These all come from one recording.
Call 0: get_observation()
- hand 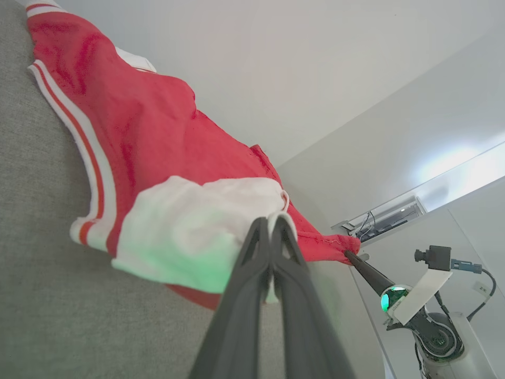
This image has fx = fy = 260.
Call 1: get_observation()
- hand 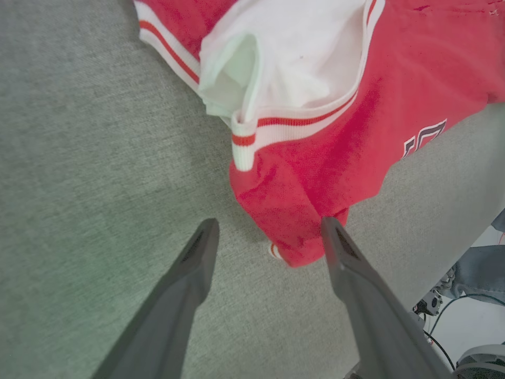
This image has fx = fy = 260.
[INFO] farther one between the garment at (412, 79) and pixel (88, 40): The garment at (412, 79).
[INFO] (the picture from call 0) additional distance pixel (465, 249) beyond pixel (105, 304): 41.0 in.
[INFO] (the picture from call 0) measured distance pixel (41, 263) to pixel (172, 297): 3.4 in.
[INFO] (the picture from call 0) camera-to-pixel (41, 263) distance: 5.8 in.
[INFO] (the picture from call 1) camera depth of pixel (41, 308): 4.8 in.
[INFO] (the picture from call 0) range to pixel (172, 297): 7.8 in.
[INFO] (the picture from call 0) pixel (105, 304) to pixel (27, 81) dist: 7.0 in.
